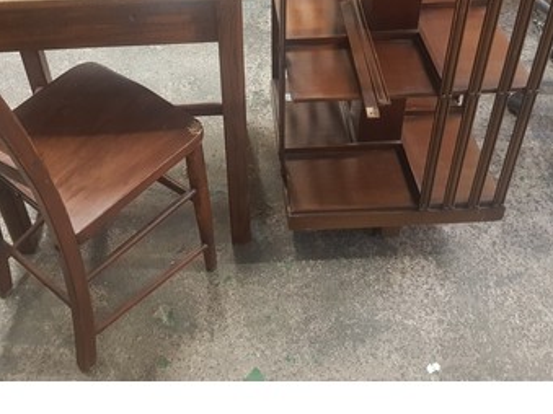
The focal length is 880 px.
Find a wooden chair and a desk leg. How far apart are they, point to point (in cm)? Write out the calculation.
Wooden chair: pixel (56, 165), depth ≈ 147.9 cm
Desk leg: pixel (234, 116), depth ≈ 156.2 cm
Gap across the image ≈ 30.8 cm
Depth gap = 156.2 − 147.9 = 8.3 cm
Straight-line distance = √(gap across the image² + depth gap²) = √(30.8² + 8.3²) = 31.9 cm
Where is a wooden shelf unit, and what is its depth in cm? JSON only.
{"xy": [411, 8], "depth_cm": 155.2}
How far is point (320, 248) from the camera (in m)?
1.78
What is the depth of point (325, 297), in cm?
169.9
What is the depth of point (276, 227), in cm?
183.4
